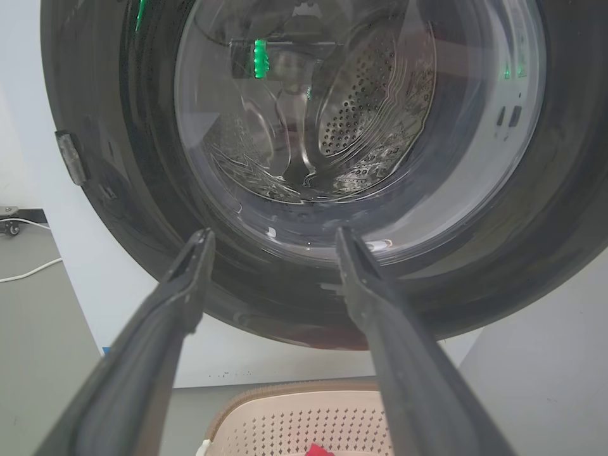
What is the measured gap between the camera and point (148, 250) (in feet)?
1.026

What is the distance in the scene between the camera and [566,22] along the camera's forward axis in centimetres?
25.3

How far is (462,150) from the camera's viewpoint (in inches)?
14.42

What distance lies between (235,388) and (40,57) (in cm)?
52.7

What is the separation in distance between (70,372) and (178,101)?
56.3 cm

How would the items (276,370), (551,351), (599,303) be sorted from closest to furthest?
1. (276,370)
2. (551,351)
3. (599,303)

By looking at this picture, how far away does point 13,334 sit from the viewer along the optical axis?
1.946 ft

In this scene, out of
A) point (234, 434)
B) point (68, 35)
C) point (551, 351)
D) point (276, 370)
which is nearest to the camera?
point (68, 35)

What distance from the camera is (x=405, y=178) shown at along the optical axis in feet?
1.315

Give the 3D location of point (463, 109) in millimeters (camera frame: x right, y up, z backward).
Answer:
(172, 128, -343)

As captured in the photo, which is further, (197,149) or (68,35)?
(197,149)

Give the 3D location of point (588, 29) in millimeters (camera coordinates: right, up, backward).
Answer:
(230, 160, -249)

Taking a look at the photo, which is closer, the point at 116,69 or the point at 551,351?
the point at 116,69

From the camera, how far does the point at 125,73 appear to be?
23.8cm

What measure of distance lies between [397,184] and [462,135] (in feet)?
0.295

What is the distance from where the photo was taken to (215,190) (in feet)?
1.128

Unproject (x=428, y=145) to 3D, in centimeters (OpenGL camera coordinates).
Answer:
(14.9, 9.9, -38.3)

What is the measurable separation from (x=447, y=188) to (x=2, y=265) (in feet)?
3.422

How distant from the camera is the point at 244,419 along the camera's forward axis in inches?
15.89

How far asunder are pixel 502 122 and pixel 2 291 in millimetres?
1031

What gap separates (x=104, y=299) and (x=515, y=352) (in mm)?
786

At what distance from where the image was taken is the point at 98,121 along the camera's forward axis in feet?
0.804

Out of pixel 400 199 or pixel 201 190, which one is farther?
pixel 400 199
